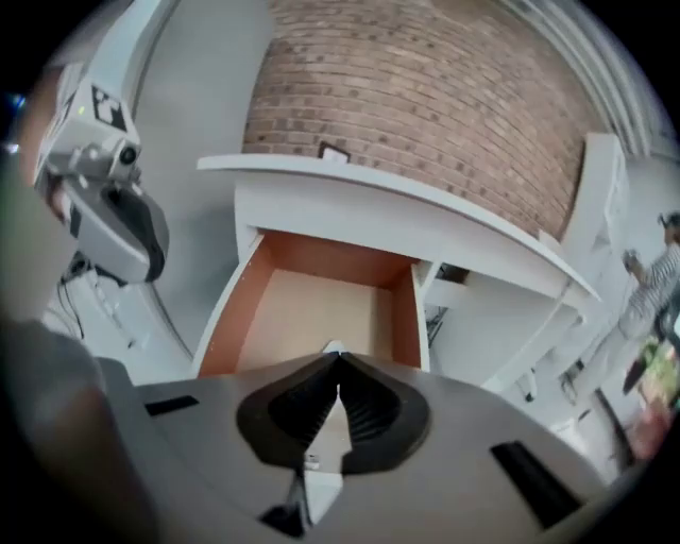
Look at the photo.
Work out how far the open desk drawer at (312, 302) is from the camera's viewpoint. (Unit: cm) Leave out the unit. 32.4
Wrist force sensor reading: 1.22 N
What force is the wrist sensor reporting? The wrist sensor is reporting a force of 1.22 N.
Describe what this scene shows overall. A wide fisheye view looks past a dark gripper toward a white desk with an open drawer, set by a brick-patterned surface. Another robot gripper is visible on the left, and someone in a striped top is at the right edge.
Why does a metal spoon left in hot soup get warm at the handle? Metal conducts heat well, so heat travels from the soup along the spoon to the handle.
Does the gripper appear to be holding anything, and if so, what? Nothing clearly visible
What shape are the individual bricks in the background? Rectangular
